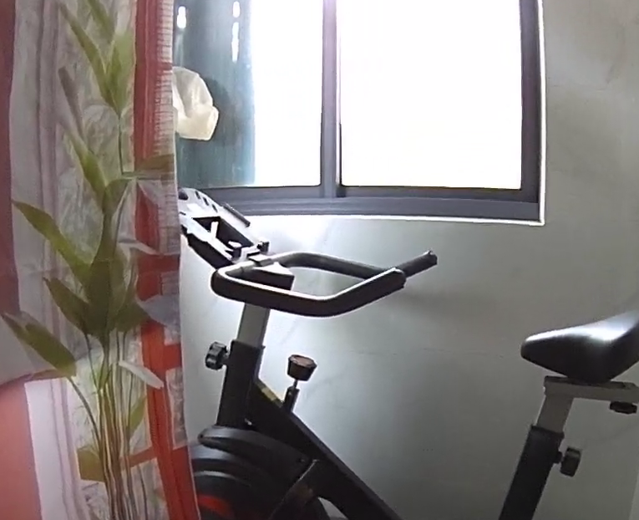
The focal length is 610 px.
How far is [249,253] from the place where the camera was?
1.17 meters

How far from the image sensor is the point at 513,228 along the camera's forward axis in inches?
51.59

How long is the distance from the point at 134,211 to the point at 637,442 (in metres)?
1.15

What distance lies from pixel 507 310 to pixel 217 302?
2.198ft

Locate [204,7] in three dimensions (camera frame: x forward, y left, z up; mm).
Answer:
(1708, 335, 748)

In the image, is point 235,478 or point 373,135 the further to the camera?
point 373,135

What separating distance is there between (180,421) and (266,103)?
0.92 m

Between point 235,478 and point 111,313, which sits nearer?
point 111,313

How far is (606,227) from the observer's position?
4.074ft

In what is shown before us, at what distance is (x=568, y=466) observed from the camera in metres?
1.01

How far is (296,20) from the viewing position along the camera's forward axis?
5.272 feet

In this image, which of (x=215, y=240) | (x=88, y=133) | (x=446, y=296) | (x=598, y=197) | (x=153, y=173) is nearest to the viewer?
(x=88, y=133)

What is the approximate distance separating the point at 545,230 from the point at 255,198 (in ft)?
2.42

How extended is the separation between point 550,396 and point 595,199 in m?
0.48

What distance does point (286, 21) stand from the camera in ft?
5.32

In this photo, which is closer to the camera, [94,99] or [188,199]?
[94,99]

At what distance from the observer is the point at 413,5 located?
149.6 cm

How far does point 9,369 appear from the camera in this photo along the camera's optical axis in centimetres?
70.3

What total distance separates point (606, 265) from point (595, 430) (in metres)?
0.37

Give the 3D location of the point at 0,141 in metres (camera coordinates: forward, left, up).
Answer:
(0.685, 0.385, 0.159)

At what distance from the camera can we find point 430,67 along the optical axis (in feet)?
4.91

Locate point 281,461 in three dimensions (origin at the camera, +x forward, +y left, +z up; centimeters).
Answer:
(116.7, 7.5, -38.9)

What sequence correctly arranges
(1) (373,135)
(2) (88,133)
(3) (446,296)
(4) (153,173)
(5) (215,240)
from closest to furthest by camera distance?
(2) (88,133) → (4) (153,173) → (5) (215,240) → (3) (446,296) → (1) (373,135)
